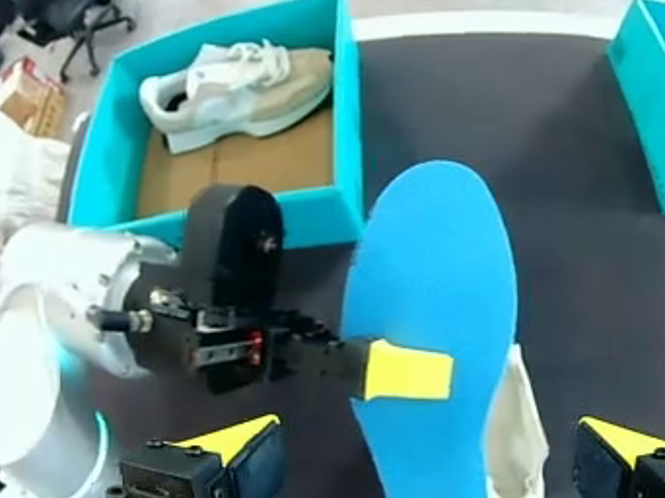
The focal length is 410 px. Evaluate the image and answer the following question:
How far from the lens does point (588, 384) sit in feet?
1.289

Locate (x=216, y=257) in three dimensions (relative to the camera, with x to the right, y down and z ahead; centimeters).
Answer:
(-5.8, 0.4, 19.7)

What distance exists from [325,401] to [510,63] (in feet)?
1.775

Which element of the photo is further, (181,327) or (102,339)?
(102,339)

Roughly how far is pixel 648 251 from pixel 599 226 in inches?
3.09

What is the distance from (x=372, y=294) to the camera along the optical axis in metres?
0.205

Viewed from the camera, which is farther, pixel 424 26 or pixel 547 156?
pixel 424 26

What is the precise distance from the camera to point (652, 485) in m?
0.051

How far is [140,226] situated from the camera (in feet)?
1.395

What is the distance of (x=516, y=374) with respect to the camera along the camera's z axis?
13.41 inches

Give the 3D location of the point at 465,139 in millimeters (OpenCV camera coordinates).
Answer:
(172, -149, 512)

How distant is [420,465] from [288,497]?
0.330 meters

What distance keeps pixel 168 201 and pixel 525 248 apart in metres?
0.506

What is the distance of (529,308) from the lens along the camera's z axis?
17.13 inches

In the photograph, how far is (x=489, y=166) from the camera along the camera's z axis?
0.494 meters

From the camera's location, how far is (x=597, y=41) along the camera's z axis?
514 mm

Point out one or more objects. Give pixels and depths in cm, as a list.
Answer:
- insole [440, 267]: 20.0 cm

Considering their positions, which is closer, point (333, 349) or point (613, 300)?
point (333, 349)
